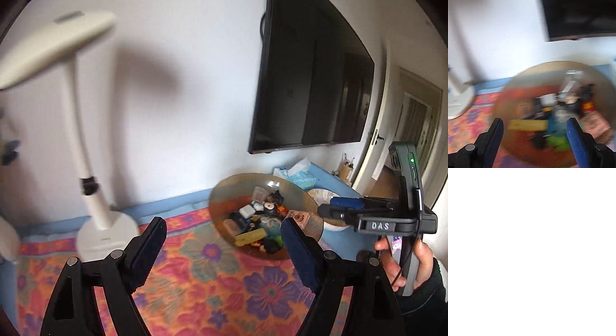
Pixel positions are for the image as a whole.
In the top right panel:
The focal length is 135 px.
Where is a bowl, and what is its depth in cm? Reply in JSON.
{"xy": [609, 88], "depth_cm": 25.8}
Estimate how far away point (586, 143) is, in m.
0.085
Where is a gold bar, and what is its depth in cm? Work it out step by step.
Position in the image: (528, 125)
Edge pixels: (507, 124), (548, 126)
Size in the image = √((548 − 507)² + (126 − 124)²) = 41 px
Actual size ≈ 9.1 cm
Depth = focal length × actual size / size in the image = 135 × 9.1 / 41 = 30.0 cm
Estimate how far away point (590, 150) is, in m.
0.075
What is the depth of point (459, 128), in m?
0.354
